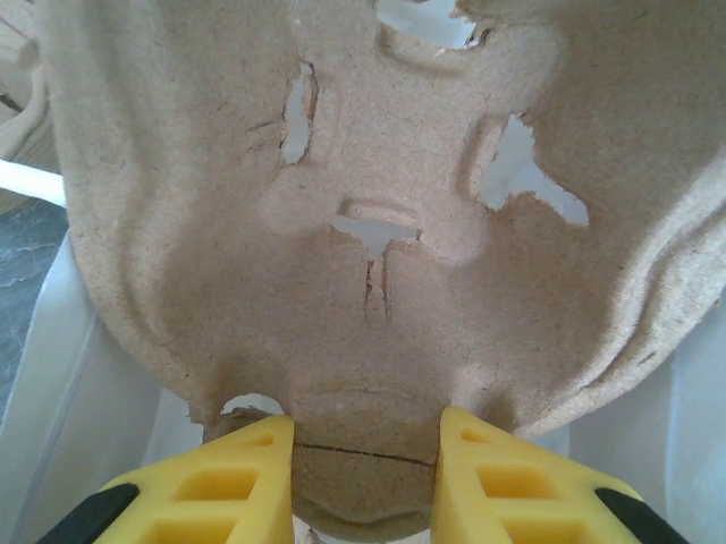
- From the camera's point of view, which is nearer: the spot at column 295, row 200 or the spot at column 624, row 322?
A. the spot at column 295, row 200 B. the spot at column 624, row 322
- B
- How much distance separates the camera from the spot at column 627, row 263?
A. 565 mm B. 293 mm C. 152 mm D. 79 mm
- D
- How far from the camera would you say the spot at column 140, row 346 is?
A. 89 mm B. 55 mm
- A
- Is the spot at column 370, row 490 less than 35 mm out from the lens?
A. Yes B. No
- B
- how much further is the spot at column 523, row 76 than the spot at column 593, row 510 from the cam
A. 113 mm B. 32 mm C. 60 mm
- B
